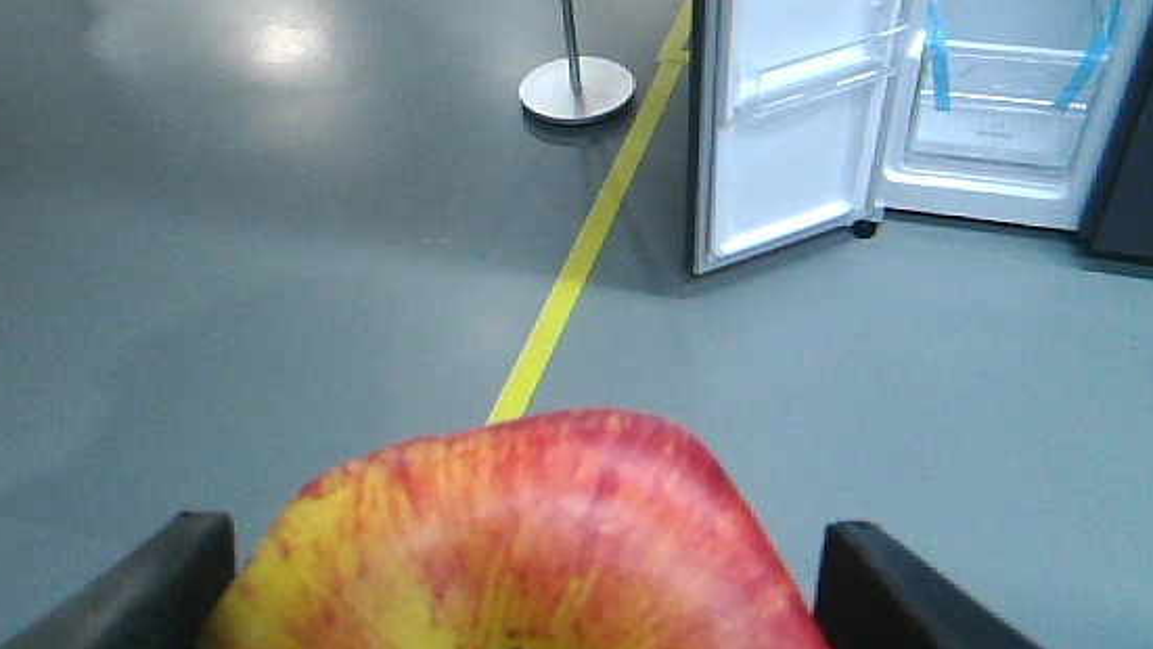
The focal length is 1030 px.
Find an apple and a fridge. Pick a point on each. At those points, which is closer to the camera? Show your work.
Apple: pixel (524, 643), depth ≈ 9.8 cm
Fridge: pixel (919, 32), depth ≈ 173.8 cm
Depths: 9.8 < 173.8
Closer: apple
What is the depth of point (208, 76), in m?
2.701
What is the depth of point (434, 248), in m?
2.075
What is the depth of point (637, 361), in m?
1.788
